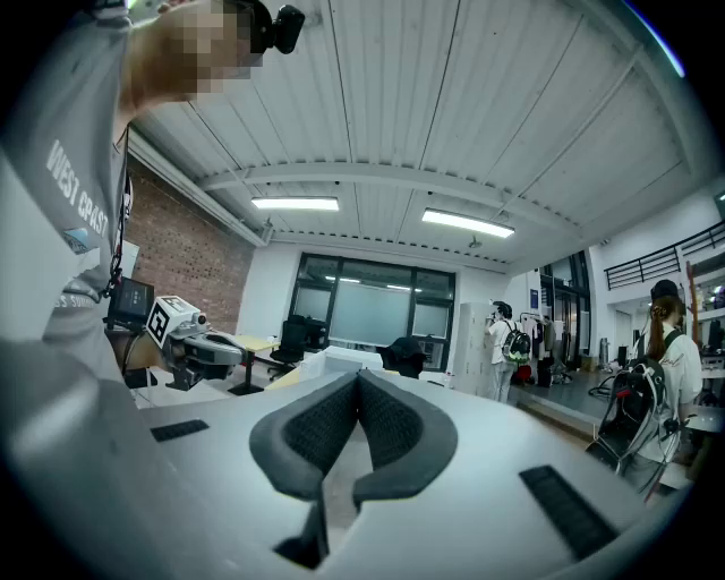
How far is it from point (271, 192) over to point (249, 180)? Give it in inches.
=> 21.7
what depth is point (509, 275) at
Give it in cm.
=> 327.9
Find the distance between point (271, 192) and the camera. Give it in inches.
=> 91.6
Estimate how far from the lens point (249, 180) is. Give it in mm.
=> 1792
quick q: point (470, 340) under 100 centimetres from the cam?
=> No.
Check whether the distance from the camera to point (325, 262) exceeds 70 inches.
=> Yes.
